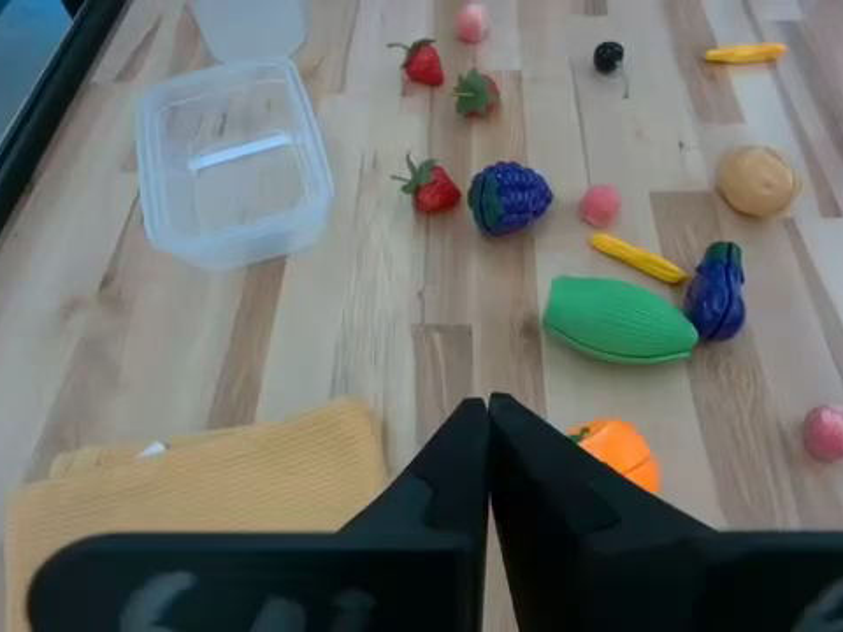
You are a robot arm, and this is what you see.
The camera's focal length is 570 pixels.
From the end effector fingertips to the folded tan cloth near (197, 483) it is 23.2 centimetres.
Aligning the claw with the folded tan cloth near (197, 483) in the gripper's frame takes 13.0 centimetres left and 12.2 centimetres down.
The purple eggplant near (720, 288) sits 28.7 centimetres from the gripper's fingertips.
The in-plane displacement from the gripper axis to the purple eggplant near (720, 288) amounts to 16.4 centimetres right and 4.2 centimetres down.
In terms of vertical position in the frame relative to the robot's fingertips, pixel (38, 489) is further down.
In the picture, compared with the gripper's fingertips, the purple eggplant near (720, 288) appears higher.
